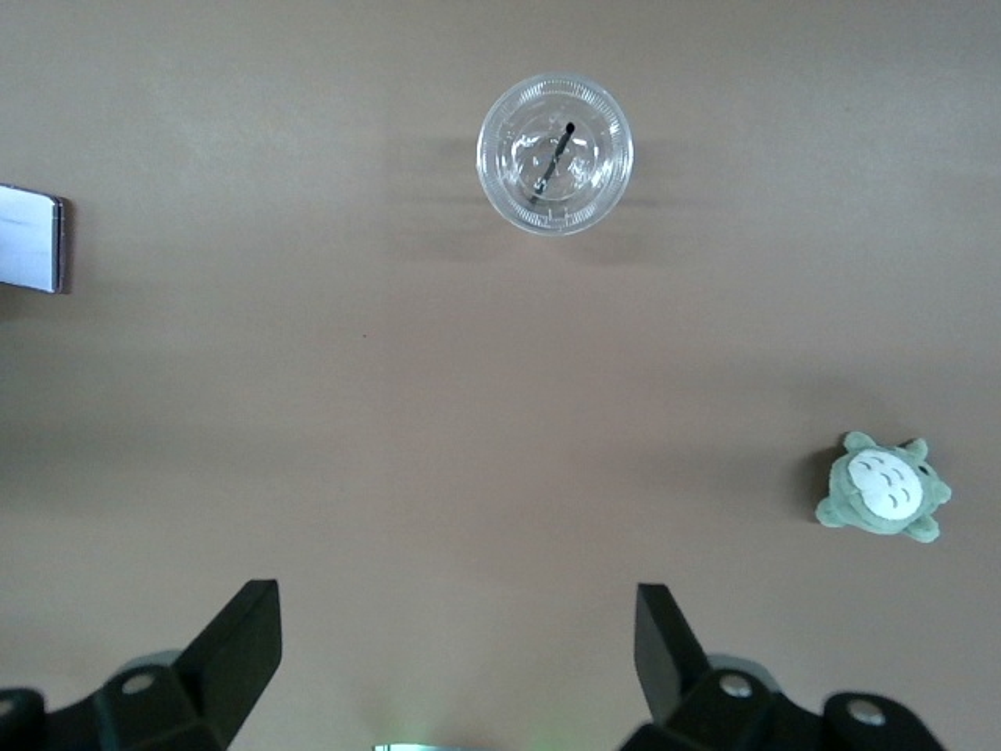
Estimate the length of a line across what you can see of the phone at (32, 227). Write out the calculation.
True size ≈ 8.6 cm
Opposite edges: (32, 191), (32, 288)
Size in pixels = 288 - 191 = 97 px
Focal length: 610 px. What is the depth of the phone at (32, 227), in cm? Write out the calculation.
Distance from the camera = focal length × true size / size in pixels = 610 × 8.6 / 97 = 54.1 cm
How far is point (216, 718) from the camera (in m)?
0.117
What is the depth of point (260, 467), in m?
0.600
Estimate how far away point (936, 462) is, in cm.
57.4
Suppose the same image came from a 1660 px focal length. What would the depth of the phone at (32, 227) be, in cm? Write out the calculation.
Distance from the camera = focal length × true size / size in pixels = 1660 × 8.6 / 97 = 147.2 cm
